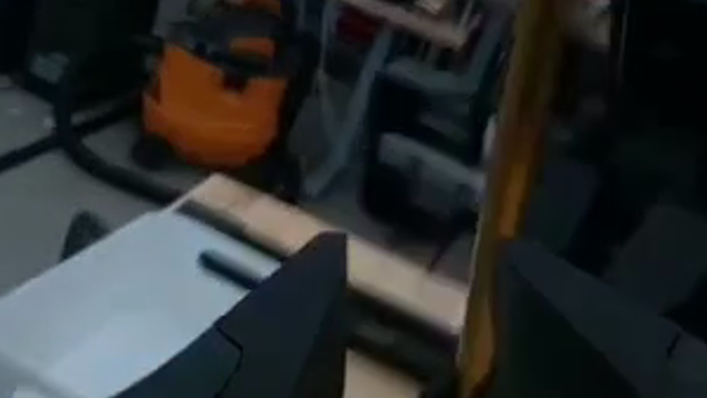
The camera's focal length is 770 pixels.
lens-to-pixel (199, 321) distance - 57.3 centimetres
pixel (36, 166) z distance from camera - 238.3 centimetres
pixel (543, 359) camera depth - 8.6 centimetres
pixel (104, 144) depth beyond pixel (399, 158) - 236.7 centimetres
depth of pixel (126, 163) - 255.5 centimetres
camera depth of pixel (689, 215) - 18.0 centimetres
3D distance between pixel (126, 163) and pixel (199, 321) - 209.6 centimetres
